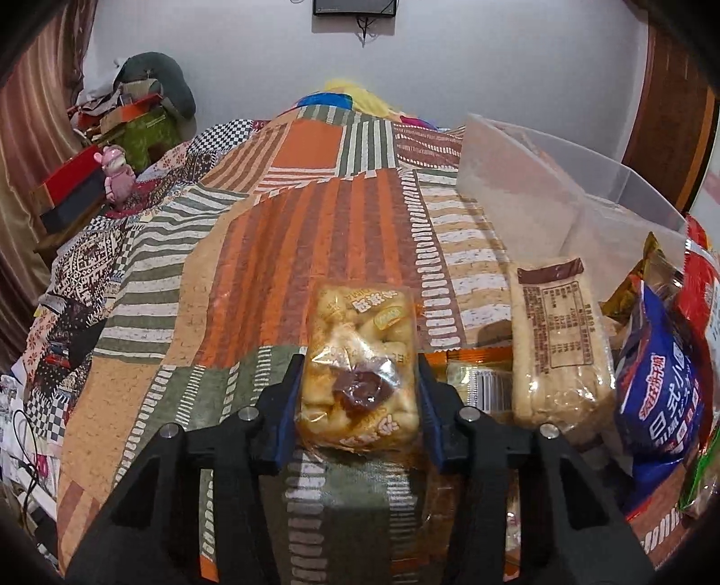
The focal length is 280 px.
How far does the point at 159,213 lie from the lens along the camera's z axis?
28.2 centimetres

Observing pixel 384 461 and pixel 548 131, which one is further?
pixel 548 131

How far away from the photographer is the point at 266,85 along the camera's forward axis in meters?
1.100

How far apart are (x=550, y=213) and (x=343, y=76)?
4.819 feet

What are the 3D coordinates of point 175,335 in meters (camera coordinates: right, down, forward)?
(-0.149, 0.036, 0.185)

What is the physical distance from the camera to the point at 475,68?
3.396ft

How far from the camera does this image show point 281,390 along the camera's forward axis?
8.8 cm

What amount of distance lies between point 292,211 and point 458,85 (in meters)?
1.509

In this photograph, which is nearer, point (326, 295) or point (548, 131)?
point (326, 295)

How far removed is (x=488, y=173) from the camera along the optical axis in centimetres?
17.8

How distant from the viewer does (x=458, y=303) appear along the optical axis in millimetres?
158

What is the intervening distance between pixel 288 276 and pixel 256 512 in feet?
0.469

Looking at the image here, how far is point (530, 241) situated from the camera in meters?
0.138

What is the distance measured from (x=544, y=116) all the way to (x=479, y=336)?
188.1cm

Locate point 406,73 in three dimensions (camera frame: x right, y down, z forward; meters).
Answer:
(0.239, -1.133, 1.095)

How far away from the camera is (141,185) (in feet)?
2.040

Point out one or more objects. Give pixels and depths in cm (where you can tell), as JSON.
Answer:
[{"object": "clear bin", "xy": [562, 189]}, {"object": "quilt", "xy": [315, 225], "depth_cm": 20.5}, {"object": "blue snack bag", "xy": [657, 405]}, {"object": "bun bag", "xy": [360, 360], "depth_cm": 9.9}, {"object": "long cracker pack", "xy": [560, 333]}]

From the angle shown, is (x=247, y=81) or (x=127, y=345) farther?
(x=247, y=81)
